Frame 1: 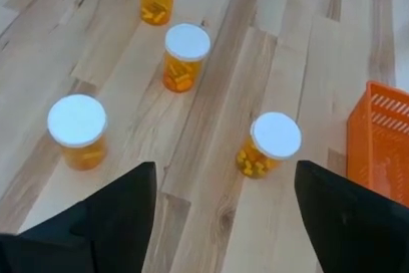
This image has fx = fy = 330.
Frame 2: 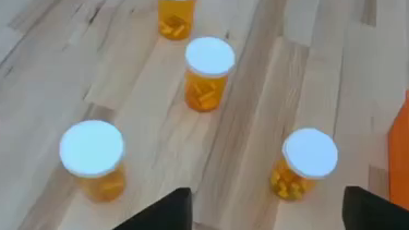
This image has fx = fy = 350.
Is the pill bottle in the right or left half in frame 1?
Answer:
right
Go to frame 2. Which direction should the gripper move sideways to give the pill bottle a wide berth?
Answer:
left
